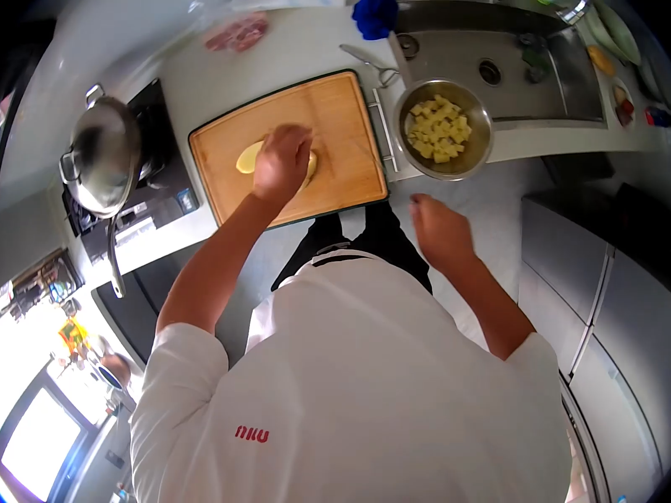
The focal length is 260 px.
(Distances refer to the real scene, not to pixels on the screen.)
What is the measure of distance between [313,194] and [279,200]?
192 millimetres

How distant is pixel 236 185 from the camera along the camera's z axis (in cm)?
58.6

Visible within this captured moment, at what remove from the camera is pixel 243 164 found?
1.752 feet

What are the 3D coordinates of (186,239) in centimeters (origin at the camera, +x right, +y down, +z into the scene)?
(-47.4, -4.3, 72.6)

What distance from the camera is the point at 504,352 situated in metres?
0.35

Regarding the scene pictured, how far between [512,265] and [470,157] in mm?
1149

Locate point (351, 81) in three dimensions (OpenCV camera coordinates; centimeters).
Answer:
(3.6, -37.2, 47.1)

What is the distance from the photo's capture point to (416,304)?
29.5 cm

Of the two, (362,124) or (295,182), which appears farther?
(362,124)

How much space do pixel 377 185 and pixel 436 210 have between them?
0.730ft

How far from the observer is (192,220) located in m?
0.74

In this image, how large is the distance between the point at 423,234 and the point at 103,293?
1.42 metres

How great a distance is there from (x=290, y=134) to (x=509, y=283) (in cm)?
161.6

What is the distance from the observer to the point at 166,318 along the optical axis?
0.981 ft

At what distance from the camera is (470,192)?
1178 mm

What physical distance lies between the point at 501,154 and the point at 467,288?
1.301ft

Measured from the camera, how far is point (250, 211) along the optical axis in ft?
1.29

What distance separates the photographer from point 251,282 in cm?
154.9

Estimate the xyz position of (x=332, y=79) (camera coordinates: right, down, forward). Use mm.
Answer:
(-5, -378, 473)
